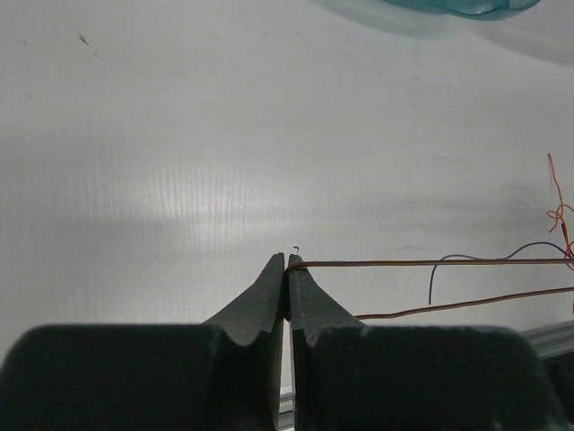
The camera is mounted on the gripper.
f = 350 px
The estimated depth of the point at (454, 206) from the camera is 388 millimeters.
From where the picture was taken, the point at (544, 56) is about 424 millimeters away.
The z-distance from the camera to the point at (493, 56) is 392 millimeters.
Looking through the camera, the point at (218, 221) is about 283 millimeters away.
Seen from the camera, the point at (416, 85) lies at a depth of 353 millimeters.
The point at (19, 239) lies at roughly 232 millimeters from the camera.
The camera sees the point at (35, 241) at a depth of 236 millimeters.
